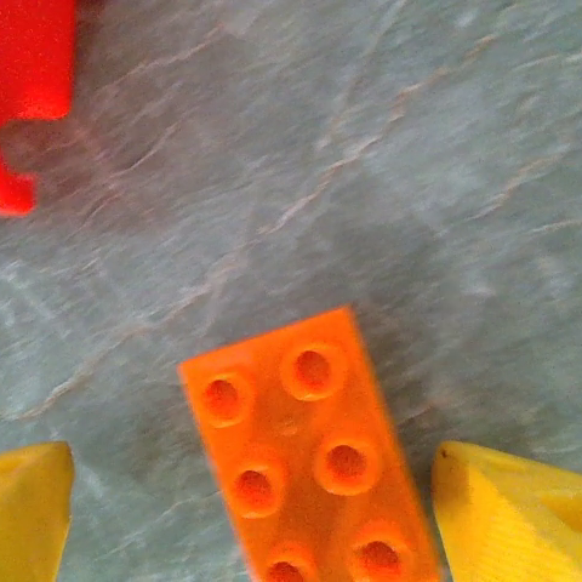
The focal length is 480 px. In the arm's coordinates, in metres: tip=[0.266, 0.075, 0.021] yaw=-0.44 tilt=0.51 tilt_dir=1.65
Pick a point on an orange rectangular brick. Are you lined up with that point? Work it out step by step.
Orange rectangular brick: at (313, 472)
Going straight down, the gripper lands at: (253, 465)
Error right in the picture: about 0.013 m
Error up in the picture: about 0.004 m
Picture right, in the arm's axes = (cos(yaw), sin(yaw)) = (cos(-0.44), sin(-0.44)) = (0.905, -0.426)
Picture up, in the arm's axes = (-sin(yaw), cos(yaw)) = (0.426, 0.905)
Move = error right * picture right + error up * picture up = 0.013 * (0.905, -0.426) + 0.004 * (0.426, 0.905) = (0.013, -0.002) m
Target = tip + move = (0.266, 0.075) + (0.013, -0.002) = (0.279, 0.073) m
Length of the move = sqrt(0.013^2 + (-0.002)^2) = 0.013 m
Lined up (within 0.02 m)? 0.013 < 0.02, so yes
